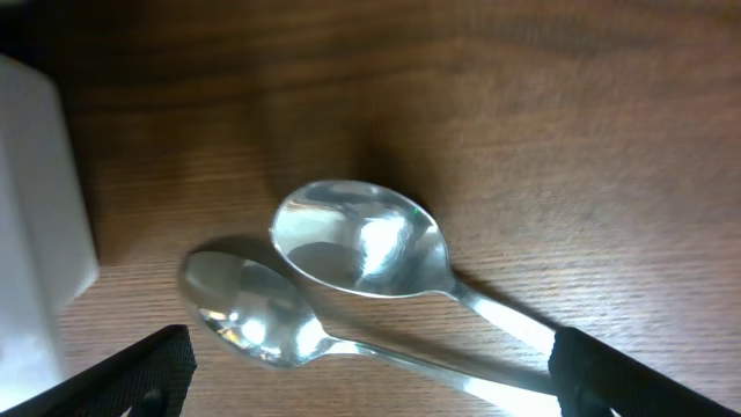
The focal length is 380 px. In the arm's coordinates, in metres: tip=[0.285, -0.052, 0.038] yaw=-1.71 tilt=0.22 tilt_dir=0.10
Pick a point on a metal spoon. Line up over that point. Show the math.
Metal spoon: at (356, 236)
Spot straight below the gripper: (373, 281)
Offset right in the image ≈ -0.005 m
Offset up in the image ≈ 0.017 m
Image right, in the arm's axes = (cos(yaw), sin(yaw)) = (cos(-1.71), sin(-1.71)) = (-0.139, -0.990)
Image up, in the arm's axes = (-sin(yaw), cos(yaw)) = (0.990, -0.139)
Move = offset right × image right + offset up × image up = -0.005 × (-0.139, -0.990) + 0.017 × (0.990, -0.139) = (0.018, 0.003) m
Target = tip + move = (0.285, -0.052) + (0.018, 0.003) = (0.303, -0.049) m
Distance to move = √(0.018² + 0.003²) = 0.018 m
Lined up before moving (within 0.02 m)? 0.018 < 0.02, so yes
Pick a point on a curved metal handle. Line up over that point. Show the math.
Curved metal handle: at (503, 392)
Spot straight below the gripper: (373, 281)
Offset right in the image ≈ 0.053 m
Offset up in the image ≈ -0.051 m
Image right, in the arm's axes = (cos(yaw), sin(yaw)) = (cos(-1.71), sin(-1.71)) = (-0.139, -0.990)
Image up, in the arm's axes = (-sin(yaw), cos(yaw)) = (0.990, -0.139)
Move = offset right × image right + offset up × image up = 0.053 × (-0.139, -0.990) + (-0.051) × (0.990, -0.139) = (-0.058, -0.045) m
Target = tip + move = (0.285, -0.052) + (-0.058, -0.045) = (0.227, -0.097) m
Distance to move = √((-0.058)² + (-0.045)²) = 0.073 m
Lined up before moving (within 0.02 m)? 0.073 ≥ 0.02, so no
